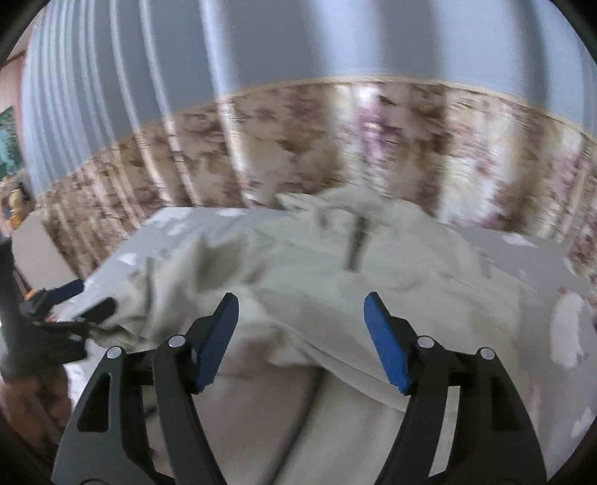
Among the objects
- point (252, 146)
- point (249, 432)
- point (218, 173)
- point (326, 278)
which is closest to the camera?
point (249, 432)

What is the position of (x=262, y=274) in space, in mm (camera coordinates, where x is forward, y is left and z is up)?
(313, 52, -48)

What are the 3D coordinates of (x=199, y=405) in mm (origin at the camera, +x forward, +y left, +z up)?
(175, 104, -172)

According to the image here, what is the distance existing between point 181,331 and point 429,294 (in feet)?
0.97

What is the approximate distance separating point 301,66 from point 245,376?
0.48m

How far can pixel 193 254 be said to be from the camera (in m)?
0.30

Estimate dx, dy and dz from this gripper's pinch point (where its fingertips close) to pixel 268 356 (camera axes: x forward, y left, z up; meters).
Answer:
(0.072, 0.031, -0.077)

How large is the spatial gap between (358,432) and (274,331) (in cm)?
12.3

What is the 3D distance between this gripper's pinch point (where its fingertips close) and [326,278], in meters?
0.16

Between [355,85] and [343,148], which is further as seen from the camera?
[343,148]

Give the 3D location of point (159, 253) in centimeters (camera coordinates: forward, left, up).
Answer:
(41.3, 28.9, -2.9)

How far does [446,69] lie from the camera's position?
263mm

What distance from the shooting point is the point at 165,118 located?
411 mm

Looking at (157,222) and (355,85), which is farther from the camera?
(157,222)

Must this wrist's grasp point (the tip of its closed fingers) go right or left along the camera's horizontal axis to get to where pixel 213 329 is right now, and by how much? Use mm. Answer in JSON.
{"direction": "left", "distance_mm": 34}

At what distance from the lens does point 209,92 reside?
0.41 meters

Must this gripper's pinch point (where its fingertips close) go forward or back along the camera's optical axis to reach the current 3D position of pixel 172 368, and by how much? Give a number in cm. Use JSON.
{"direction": "back", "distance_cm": 7.2}

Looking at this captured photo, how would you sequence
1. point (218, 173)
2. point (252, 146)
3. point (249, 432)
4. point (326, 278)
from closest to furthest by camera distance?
point (249, 432) → point (326, 278) → point (252, 146) → point (218, 173)

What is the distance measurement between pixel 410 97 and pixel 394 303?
33.5 cm

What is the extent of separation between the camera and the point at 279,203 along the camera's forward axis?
491mm

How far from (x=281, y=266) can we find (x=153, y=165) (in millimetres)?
480

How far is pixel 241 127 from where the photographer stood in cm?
37.8

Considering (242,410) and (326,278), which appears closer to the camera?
(242,410)

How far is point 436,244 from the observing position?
0.27 meters

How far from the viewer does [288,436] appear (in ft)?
0.48

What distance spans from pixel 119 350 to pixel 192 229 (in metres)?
0.44

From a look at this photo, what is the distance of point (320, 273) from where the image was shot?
297 millimetres
